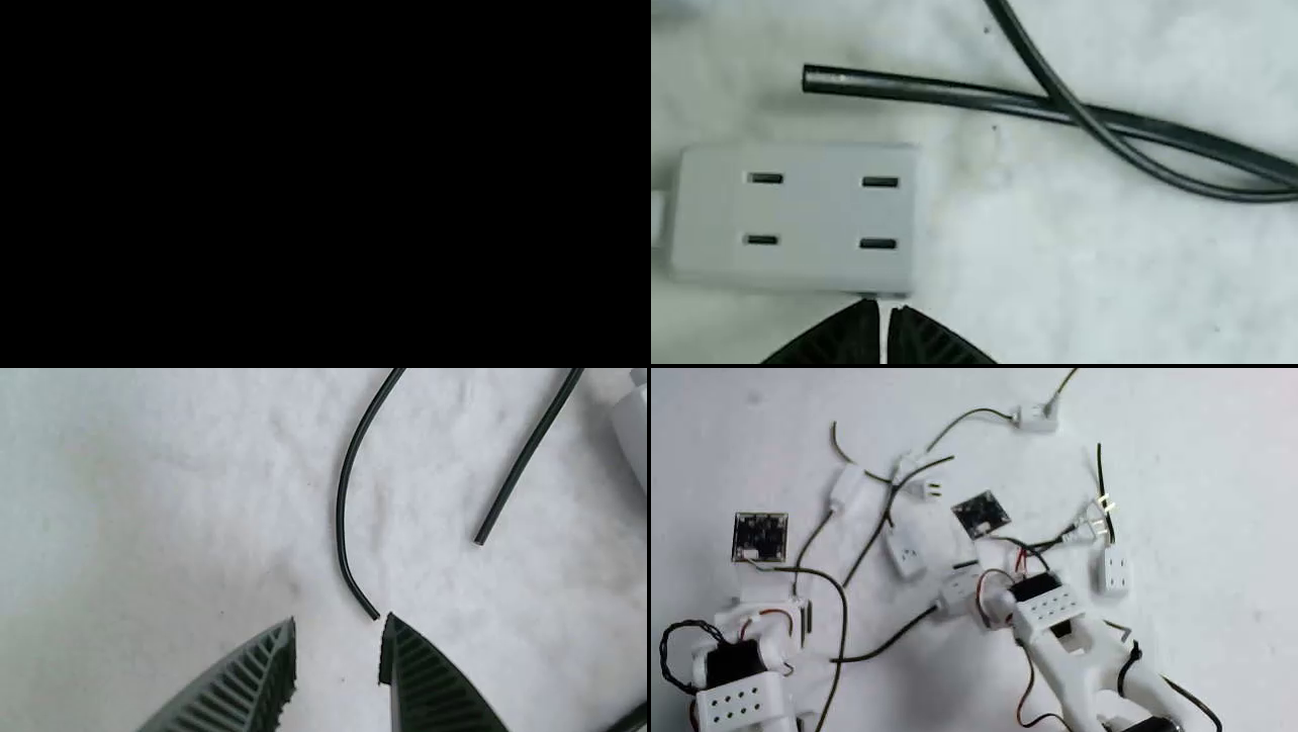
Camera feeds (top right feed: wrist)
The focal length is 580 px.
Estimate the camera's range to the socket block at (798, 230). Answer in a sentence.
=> Looking through the camera, the socket block at (798, 230) is about 124mm away.
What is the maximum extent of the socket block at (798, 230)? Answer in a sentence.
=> A ruler laid along the socket block at (798, 230) would read about 52mm.
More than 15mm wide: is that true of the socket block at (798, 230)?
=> Yes
